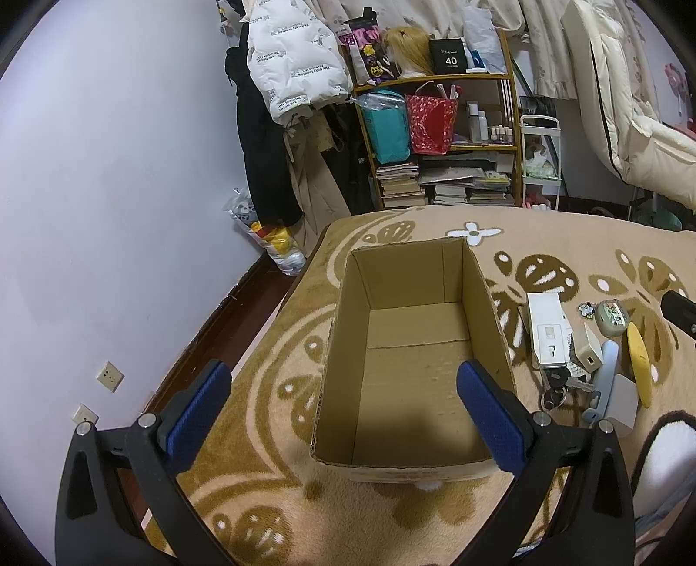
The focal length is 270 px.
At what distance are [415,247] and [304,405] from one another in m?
0.24

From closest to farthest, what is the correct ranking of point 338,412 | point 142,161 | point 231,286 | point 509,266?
point 338,412 < point 509,266 < point 142,161 < point 231,286

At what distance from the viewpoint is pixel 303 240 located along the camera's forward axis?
49.27 inches

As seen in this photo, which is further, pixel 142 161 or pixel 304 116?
pixel 304 116

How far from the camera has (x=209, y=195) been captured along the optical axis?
3.351 feet

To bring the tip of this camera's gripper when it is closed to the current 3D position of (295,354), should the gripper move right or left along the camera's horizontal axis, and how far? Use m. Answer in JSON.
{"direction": "left", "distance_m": 0.073}

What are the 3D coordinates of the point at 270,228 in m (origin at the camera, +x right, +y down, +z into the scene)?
(-0.332, -0.250, 1.152)

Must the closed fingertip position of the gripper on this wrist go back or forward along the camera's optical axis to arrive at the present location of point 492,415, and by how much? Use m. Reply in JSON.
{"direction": "back", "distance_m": 0.058}

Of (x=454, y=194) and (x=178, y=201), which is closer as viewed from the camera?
(x=178, y=201)

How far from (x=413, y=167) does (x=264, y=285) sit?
93.8 cm

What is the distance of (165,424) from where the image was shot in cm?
6.0

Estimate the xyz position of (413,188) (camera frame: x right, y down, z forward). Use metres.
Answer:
(0.314, -0.439, 1.147)

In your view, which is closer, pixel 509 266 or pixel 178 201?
pixel 509 266

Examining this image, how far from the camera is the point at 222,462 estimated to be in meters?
0.27

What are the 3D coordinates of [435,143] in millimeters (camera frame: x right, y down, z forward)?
(368, -568, 937)

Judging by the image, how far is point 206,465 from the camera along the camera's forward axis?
0.26m

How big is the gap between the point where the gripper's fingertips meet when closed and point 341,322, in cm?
13.4

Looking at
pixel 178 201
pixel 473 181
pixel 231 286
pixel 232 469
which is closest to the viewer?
pixel 232 469

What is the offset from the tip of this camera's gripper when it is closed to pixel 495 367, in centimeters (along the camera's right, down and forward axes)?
(12.8, 3.5, 6.4)

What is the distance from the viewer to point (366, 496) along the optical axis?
20.8 cm

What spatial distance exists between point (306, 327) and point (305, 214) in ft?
2.84

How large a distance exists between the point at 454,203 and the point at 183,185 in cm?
120.1

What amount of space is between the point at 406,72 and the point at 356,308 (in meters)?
1.10

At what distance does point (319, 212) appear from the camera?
3.974 feet

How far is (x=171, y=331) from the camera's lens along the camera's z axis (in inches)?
36.15

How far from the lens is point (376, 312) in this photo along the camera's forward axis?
389 millimetres

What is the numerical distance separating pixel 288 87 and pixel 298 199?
20.90 inches
